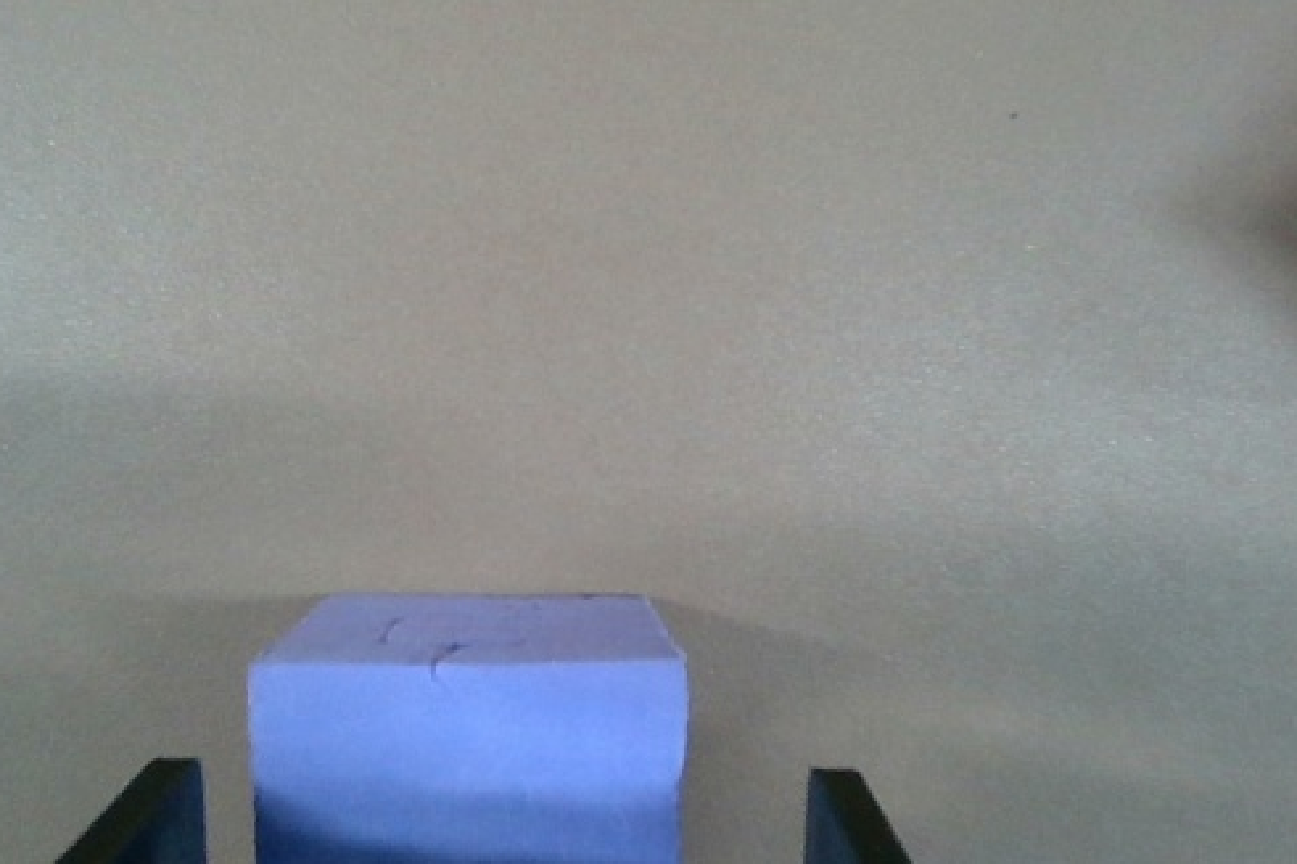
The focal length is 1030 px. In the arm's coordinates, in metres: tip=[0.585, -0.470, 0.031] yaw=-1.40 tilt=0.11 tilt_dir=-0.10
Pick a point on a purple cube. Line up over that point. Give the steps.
Purple cube: pixel (468, 820)
Where the gripper would land: (506, 818)
Error right in the picture ≈ -0.005 m
Error up in the picture ≈ 0.008 m
Picture right, in the arm's axes = (cos(yaw), sin(yaw)) = (cos(-1.40), sin(-1.40)) = (0.170, -0.985)
Picture up, in the arm's axes = (-sin(yaw), cos(yaw)) = (0.985, 0.170)
Move = error right × picture right + error up × picture up = -0.005 × (0.170, -0.985) + 0.008 × (0.985, 0.170) = (0.007, 0.006) m
Goal = tip + move = (0.585, -0.470) + (0.007, 0.006) = (0.592, -0.464) m
Length of the move = √(0.007² + 0.006²) = 0.009 m
Lined up already (within 0.02 m)? 0.009 < 0.02, so yes
